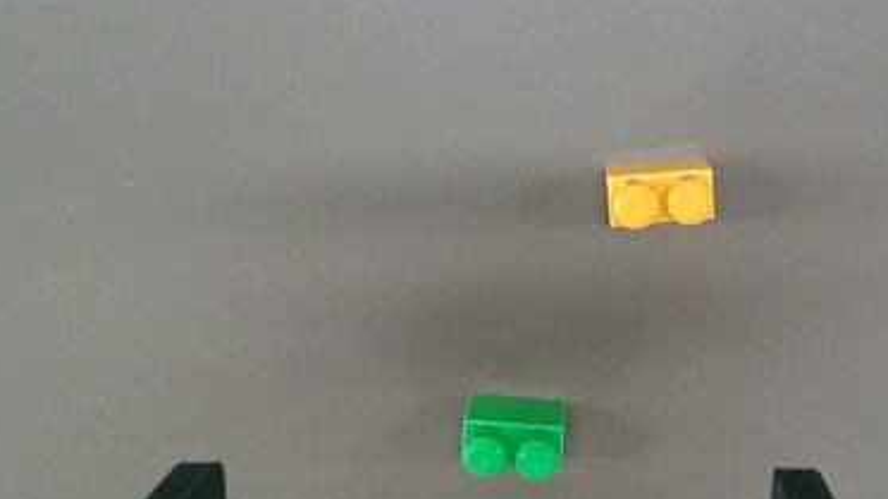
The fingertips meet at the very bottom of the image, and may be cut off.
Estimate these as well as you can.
the yellow block lateral side vs the fingertips: right
the yellow block depth along approach from the gripper tips: 37.4 centimetres
